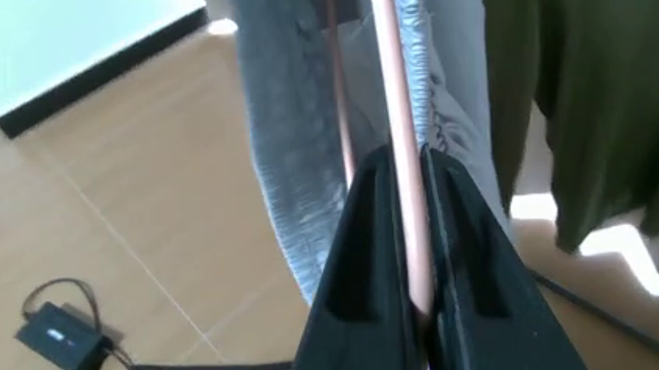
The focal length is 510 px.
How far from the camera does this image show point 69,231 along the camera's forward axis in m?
1.46

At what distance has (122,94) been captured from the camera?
1.77 metres

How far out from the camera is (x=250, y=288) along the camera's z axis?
1.22m

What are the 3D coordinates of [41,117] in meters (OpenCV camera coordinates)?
(-0.993, -0.233, 1.833)

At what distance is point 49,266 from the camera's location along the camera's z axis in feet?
4.57

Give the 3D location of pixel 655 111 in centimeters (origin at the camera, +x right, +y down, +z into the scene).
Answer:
(37.4, -8.4, 55.2)

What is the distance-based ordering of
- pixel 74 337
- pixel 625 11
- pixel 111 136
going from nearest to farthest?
pixel 625 11 < pixel 74 337 < pixel 111 136

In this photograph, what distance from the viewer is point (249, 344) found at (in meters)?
1.13

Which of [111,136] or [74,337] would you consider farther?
[111,136]

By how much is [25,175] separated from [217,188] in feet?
2.18

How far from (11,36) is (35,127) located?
31.4 centimetres

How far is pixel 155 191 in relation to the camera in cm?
147.5

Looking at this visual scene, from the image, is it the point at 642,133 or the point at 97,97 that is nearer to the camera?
the point at 642,133

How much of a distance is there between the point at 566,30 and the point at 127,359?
1.10 meters

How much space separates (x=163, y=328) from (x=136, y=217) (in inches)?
14.19

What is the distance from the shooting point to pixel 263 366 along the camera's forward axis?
108.2cm

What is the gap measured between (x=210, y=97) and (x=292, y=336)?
86.4cm

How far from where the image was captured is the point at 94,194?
4.999ft

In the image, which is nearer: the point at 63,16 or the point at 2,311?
the point at 2,311

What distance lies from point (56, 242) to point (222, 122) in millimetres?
559

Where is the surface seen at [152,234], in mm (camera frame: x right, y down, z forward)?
(-464, 132, 1383)

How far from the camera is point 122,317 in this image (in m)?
1.25

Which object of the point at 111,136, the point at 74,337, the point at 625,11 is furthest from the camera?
the point at 111,136
